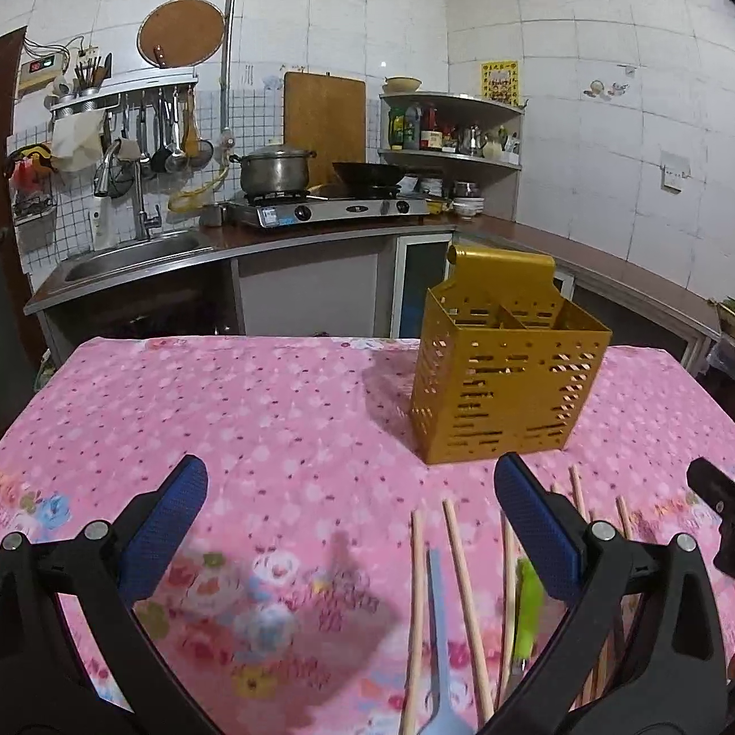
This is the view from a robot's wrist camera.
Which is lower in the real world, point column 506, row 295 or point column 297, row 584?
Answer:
point column 297, row 584
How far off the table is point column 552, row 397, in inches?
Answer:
2.5
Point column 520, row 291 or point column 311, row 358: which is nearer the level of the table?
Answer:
point column 311, row 358
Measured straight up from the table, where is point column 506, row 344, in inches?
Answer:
4.5
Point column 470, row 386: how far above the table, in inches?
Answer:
3.1
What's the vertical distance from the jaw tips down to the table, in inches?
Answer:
4.9
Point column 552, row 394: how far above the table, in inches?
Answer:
2.6
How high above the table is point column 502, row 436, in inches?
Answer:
0.9
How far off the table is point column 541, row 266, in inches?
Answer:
6.0
